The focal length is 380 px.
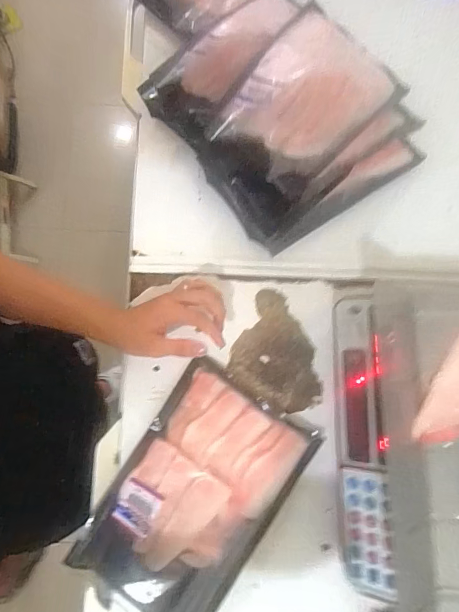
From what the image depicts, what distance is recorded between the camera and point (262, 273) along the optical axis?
1.829 feet

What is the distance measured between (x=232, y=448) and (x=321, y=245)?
30.9cm

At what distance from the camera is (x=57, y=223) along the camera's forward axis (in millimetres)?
1602

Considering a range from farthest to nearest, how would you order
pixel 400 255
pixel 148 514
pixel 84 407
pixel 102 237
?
pixel 102 237 → pixel 84 407 → pixel 400 255 → pixel 148 514

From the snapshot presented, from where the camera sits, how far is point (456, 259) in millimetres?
611

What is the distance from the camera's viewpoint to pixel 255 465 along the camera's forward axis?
19.02 inches

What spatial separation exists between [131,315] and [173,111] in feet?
1.023

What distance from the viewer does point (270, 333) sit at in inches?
21.53

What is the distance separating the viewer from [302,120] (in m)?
0.504

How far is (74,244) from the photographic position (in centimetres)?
159.8

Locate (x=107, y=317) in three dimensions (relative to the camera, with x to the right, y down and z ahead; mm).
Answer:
(-154, 14, 464)

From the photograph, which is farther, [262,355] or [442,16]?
[442,16]

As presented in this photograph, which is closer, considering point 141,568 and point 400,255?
point 141,568

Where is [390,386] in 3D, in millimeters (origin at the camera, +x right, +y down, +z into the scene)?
(189, 95, 480)

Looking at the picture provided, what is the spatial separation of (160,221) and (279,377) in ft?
0.931

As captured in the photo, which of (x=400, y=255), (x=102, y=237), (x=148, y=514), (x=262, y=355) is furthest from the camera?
(x=102, y=237)

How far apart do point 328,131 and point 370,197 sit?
0.133 m

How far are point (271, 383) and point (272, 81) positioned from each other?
40.5 centimetres

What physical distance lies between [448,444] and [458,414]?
0.034m

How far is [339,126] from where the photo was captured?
506mm

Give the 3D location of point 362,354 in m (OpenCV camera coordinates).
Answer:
(0.166, 0.061, 0.507)

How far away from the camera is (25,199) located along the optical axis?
1.586m

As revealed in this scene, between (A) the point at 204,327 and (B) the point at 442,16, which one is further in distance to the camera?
(B) the point at 442,16
